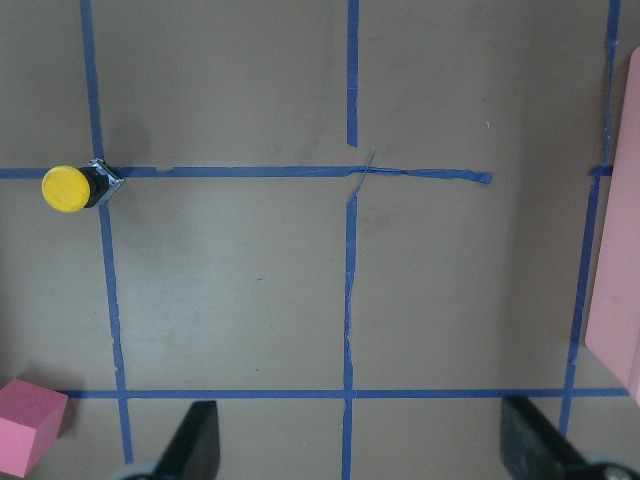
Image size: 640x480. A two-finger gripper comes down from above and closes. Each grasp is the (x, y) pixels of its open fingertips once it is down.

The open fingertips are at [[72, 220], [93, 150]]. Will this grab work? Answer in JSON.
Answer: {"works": true}

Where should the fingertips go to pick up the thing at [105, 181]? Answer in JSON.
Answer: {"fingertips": [[74, 153], [92, 219]]}

